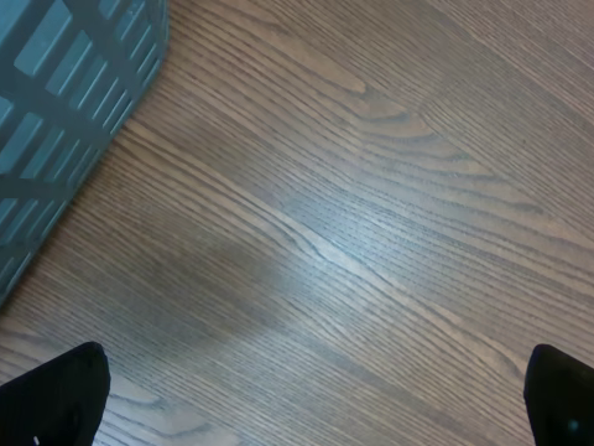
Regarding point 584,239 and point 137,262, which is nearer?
point 137,262

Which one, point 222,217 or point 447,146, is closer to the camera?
point 222,217

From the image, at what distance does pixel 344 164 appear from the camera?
31.3 centimetres

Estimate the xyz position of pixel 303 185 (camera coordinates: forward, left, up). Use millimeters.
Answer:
(309, -6, 29)

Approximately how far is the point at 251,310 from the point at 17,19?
0.228 m

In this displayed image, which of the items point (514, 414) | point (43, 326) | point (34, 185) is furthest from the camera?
point (514, 414)

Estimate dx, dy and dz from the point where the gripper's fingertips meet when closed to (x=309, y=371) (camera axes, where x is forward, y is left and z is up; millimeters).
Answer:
(213, -7, -80)

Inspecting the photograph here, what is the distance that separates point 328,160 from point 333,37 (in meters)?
0.097

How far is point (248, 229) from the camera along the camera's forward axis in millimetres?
303

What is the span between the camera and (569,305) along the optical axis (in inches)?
13.29

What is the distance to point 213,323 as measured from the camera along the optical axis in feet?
0.982

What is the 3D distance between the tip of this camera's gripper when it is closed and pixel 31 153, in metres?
0.145

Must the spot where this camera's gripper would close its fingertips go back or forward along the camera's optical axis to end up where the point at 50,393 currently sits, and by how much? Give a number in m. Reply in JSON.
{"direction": "back", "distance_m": 0.017}

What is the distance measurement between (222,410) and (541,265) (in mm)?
286

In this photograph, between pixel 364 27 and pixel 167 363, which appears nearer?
pixel 167 363

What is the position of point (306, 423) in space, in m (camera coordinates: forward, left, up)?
(0.307, -0.007, -0.154)

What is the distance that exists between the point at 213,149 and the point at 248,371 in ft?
0.549

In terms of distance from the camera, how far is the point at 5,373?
0.925 ft

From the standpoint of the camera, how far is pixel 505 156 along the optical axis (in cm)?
33.1

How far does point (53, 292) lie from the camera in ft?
0.939

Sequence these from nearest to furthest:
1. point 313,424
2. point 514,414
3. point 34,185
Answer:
1. point 34,185
2. point 313,424
3. point 514,414

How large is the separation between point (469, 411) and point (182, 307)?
0.247 meters

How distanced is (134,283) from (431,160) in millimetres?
246

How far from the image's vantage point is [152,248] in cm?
29.5

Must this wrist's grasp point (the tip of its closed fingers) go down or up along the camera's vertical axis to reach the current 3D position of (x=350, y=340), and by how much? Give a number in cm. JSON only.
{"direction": "down", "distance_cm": 5.7}

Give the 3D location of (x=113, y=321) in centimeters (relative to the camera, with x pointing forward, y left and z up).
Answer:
(29.1, 13.1, -7.0)

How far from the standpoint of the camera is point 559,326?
13.24 inches
